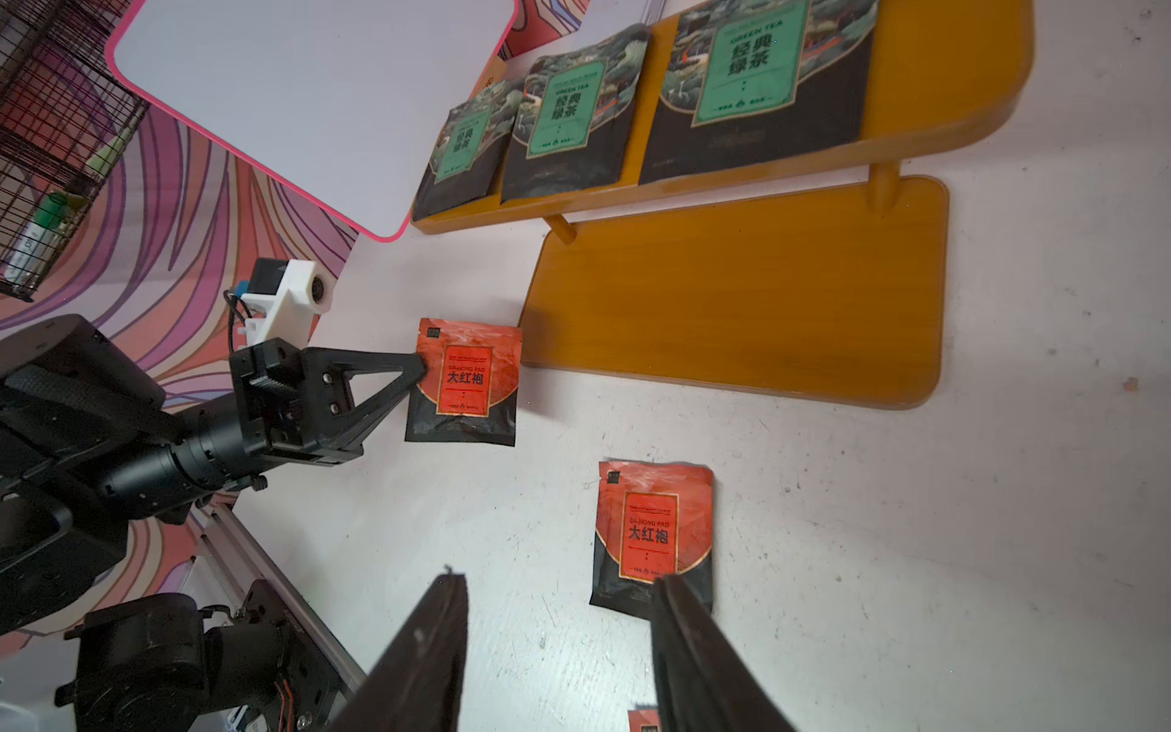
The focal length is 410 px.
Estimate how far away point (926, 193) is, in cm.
24.4
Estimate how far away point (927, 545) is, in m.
0.20
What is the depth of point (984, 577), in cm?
18.4
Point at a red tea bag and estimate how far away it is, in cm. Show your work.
Pixel: (652, 532)
Opposite edges: (595, 538), (711, 543)
Apparent size = √((711 − 595)² + (543 − 538)²) = 116 px
Actual size ≈ 7.6 cm
Distance from the camera = focal length × actual size ÷ apparent size = 410 × 7.6 ÷ 116 = 26.9 cm
